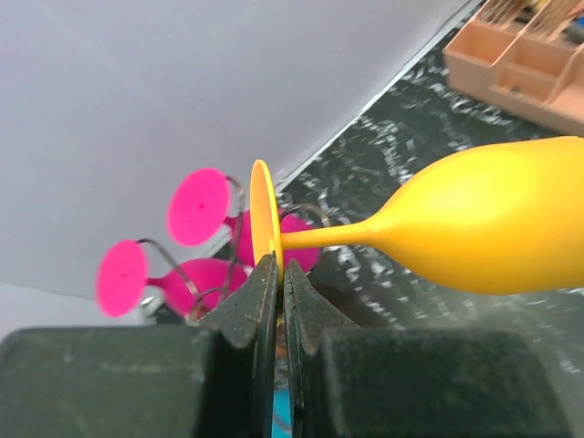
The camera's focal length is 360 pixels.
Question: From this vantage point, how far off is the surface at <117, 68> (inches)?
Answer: around 18.2 in

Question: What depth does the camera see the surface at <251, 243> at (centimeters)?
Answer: around 37.1 cm

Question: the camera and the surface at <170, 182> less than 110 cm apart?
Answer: yes

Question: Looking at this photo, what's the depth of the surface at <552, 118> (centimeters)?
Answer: around 51.4 cm

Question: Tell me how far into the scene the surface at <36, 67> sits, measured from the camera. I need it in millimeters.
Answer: around 417 mm

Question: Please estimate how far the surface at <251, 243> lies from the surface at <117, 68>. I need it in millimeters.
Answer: around 303 mm

